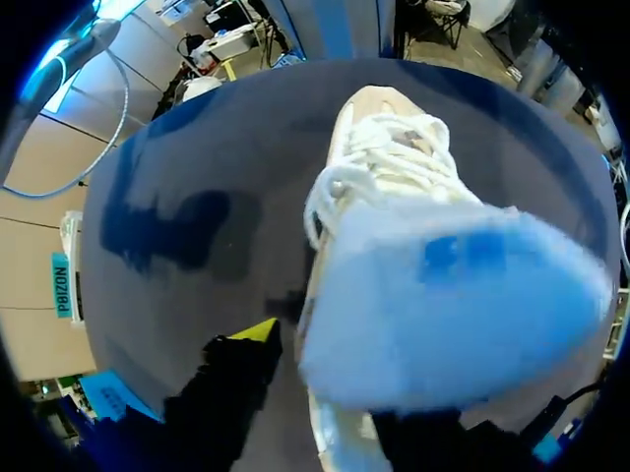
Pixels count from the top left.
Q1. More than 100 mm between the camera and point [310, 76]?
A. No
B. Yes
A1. B. Yes

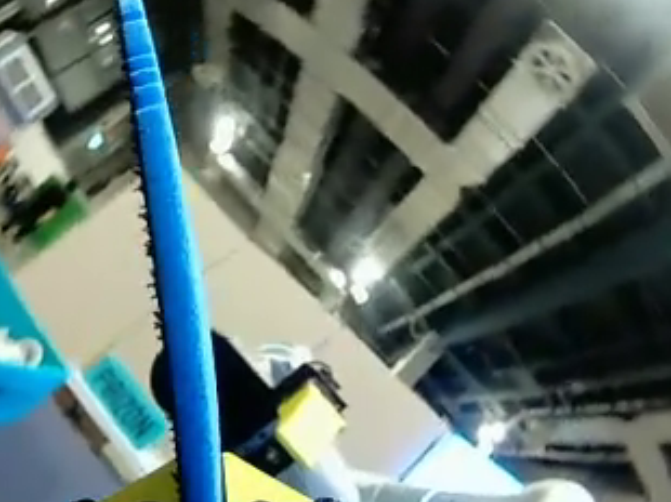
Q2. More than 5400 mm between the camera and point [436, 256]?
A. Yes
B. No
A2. A. Yes

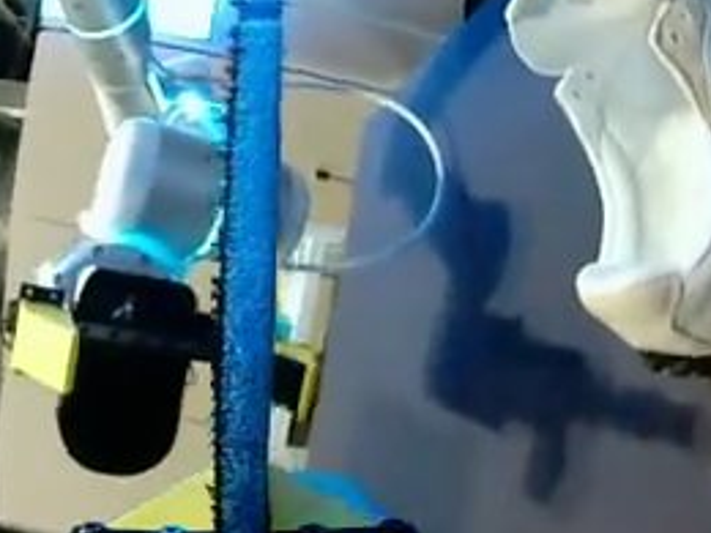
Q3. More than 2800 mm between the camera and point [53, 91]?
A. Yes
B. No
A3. B. No

